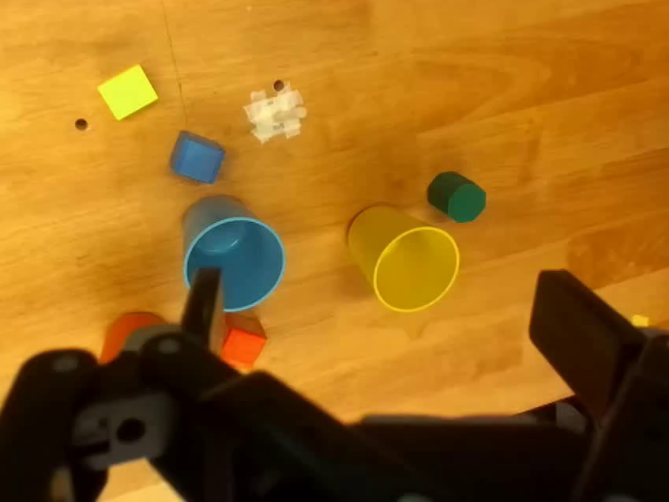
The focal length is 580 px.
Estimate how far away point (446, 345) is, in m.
0.632
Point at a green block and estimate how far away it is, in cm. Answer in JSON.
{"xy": [456, 196], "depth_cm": 51.9}
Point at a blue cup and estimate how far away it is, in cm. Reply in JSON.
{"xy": [231, 242], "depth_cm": 51.5}
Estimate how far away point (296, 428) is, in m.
0.085
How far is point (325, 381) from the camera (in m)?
0.607
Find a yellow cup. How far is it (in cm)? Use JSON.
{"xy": [407, 258], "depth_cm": 54.4}
